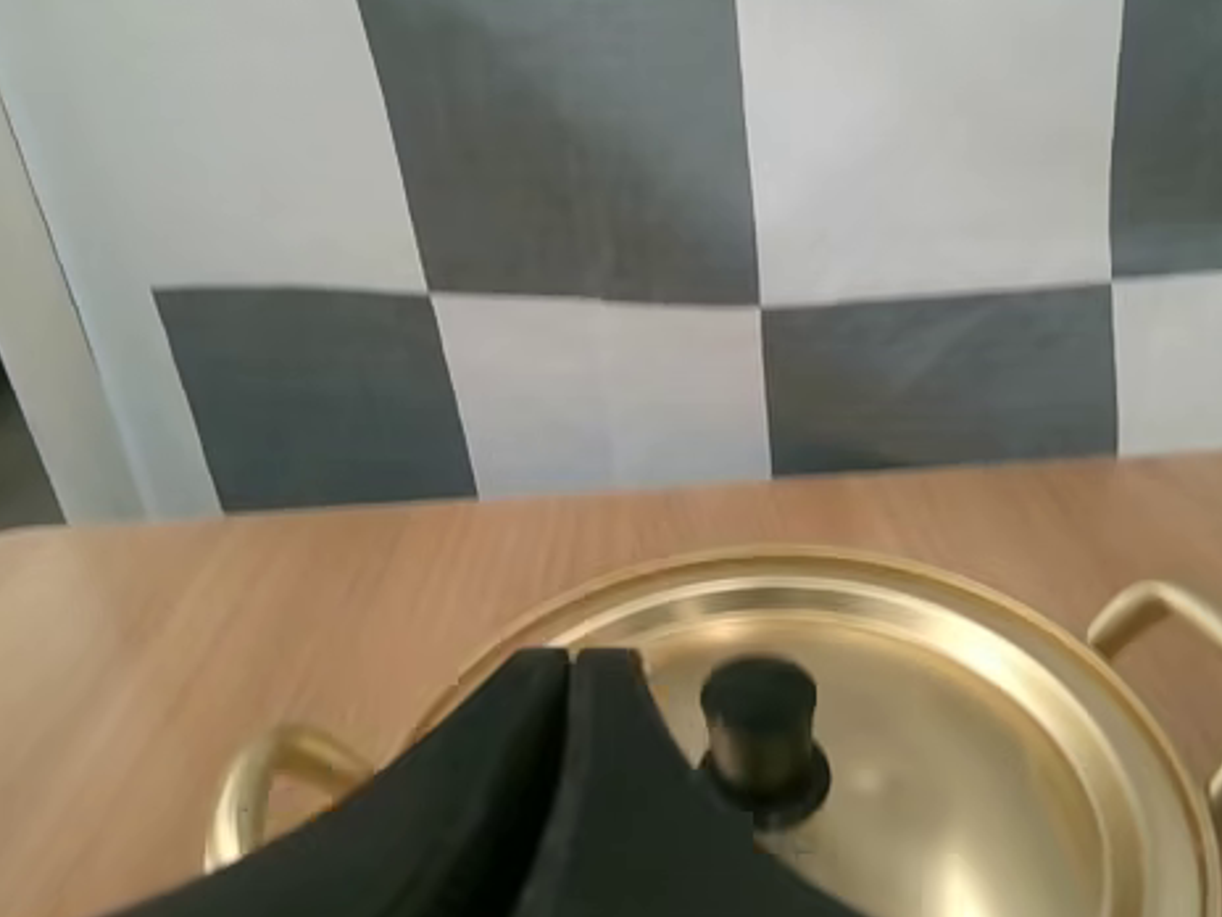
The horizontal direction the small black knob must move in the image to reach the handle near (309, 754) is left.
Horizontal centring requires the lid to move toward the left.
